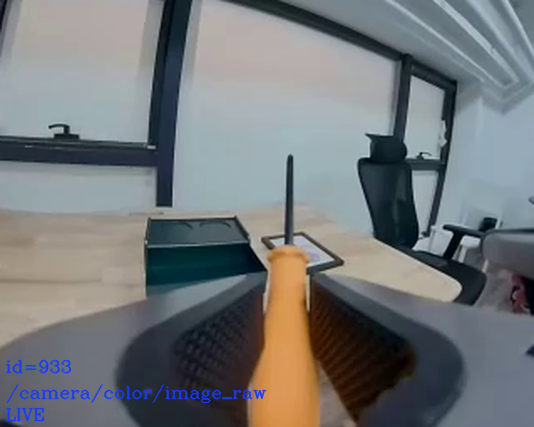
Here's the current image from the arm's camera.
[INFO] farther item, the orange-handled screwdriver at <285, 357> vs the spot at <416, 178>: the spot at <416, 178>
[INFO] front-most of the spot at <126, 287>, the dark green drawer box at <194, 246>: the spot at <126, 287>
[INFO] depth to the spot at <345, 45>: 135 centimeters
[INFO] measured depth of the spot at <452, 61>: 147 centimeters
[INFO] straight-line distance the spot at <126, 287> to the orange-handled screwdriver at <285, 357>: 48 centimeters
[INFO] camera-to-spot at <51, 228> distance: 63 centimeters
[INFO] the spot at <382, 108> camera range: 166 centimeters
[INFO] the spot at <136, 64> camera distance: 92 centimeters
